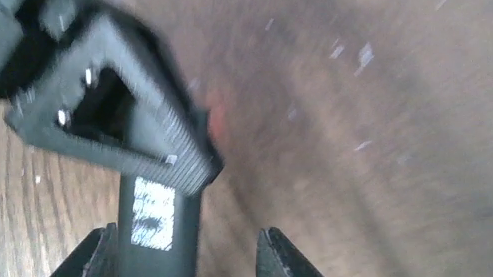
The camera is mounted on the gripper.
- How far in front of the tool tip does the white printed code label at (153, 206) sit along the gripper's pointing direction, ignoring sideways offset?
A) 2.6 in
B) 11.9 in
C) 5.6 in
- A) 2.6 in
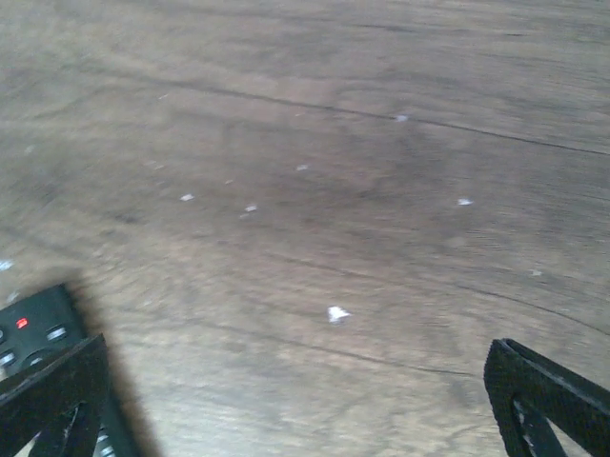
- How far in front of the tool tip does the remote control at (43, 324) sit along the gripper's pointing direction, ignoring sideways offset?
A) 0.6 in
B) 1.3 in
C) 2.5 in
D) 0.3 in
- C) 2.5 in
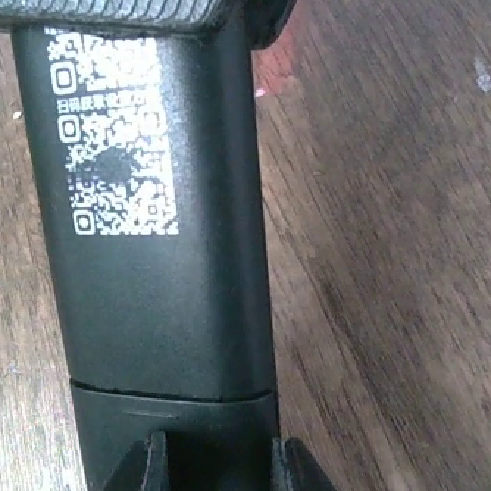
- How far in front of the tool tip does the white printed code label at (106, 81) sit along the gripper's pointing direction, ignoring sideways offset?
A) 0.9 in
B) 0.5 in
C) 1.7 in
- B) 0.5 in
